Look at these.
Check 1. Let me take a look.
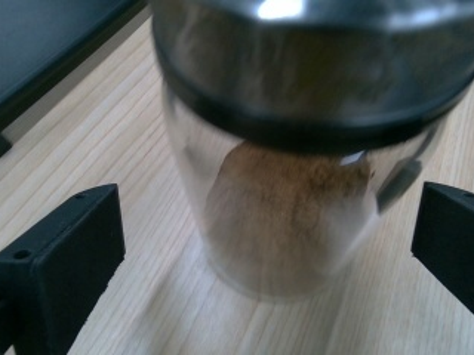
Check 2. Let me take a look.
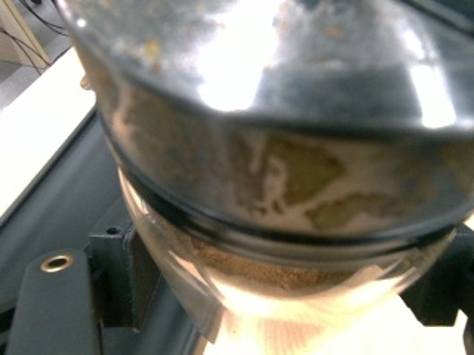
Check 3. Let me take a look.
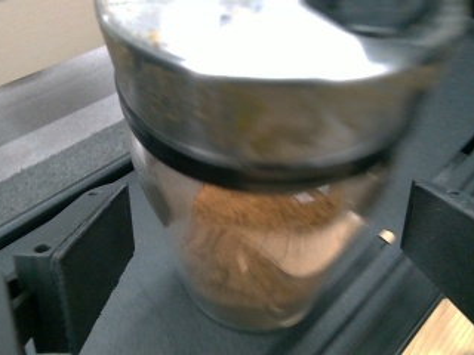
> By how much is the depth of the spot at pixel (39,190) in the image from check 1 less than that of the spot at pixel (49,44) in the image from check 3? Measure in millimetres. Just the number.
1204
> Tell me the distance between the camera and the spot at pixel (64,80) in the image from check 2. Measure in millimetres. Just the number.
350
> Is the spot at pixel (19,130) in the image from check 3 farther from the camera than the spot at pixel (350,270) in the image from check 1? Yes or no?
Yes
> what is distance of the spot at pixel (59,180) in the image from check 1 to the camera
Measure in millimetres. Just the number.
106
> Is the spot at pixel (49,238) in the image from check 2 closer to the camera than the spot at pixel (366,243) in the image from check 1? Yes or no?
No
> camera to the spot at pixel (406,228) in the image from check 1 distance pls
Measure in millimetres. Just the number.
90
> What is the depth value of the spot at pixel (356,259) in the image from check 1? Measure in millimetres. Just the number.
86
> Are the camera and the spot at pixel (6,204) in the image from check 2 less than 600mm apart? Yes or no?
Yes
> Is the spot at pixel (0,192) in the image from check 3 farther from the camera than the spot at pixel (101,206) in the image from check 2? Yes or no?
Yes
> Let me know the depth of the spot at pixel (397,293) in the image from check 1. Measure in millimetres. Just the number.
80
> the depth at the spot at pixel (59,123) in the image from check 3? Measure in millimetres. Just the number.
1488
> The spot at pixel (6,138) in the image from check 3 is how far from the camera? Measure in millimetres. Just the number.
1432
